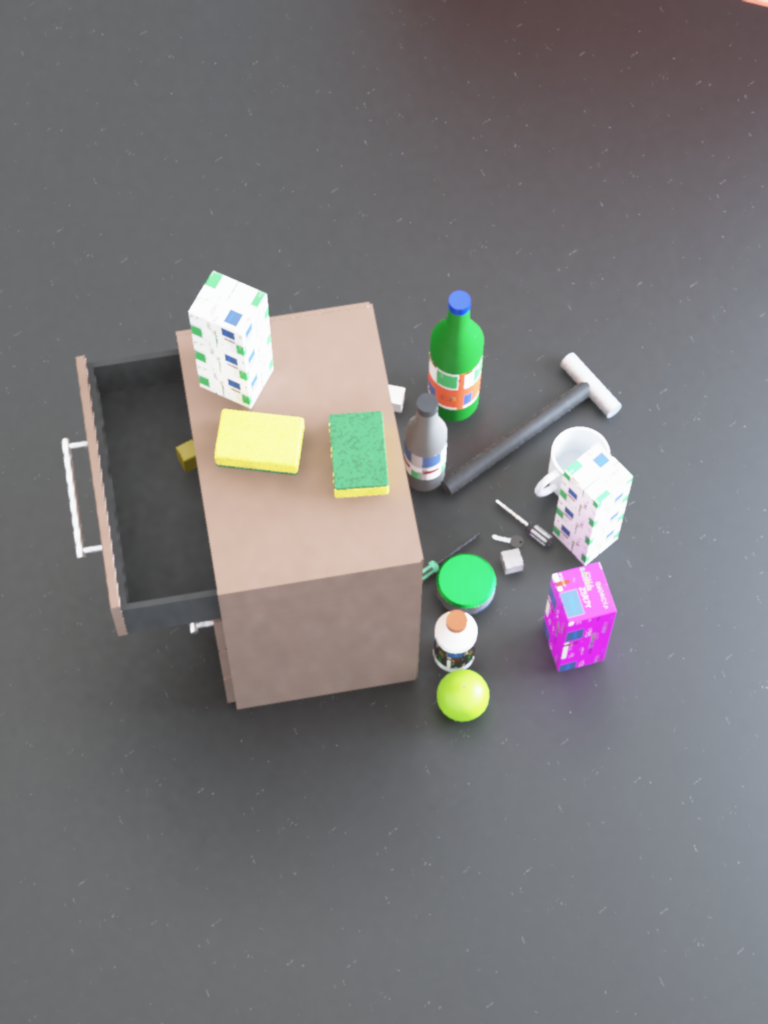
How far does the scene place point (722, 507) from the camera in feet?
10.93

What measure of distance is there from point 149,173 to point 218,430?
2.638 feet

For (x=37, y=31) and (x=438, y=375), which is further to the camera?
(x=37, y=31)

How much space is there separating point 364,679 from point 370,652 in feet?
0.34

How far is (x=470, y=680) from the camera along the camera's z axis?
3.15 metres

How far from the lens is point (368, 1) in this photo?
369.7 cm

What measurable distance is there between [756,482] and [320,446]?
30.74 inches

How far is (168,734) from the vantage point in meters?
3.19

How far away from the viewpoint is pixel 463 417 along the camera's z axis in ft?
11.10

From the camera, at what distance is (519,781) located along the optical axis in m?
3.16

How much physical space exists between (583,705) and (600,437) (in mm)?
391

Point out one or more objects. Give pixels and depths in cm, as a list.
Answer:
- block (187, 455): 295.9 cm
- sponge (358, 454): 285.4 cm

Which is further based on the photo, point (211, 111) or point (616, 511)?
point (211, 111)

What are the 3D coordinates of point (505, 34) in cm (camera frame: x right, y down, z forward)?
(19.7, -77.3, 367.2)

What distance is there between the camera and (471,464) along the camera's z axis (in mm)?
3331

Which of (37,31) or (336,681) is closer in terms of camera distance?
(336,681)

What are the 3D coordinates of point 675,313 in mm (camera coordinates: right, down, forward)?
(445, -303, 3464)

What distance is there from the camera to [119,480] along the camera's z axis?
298.4 cm
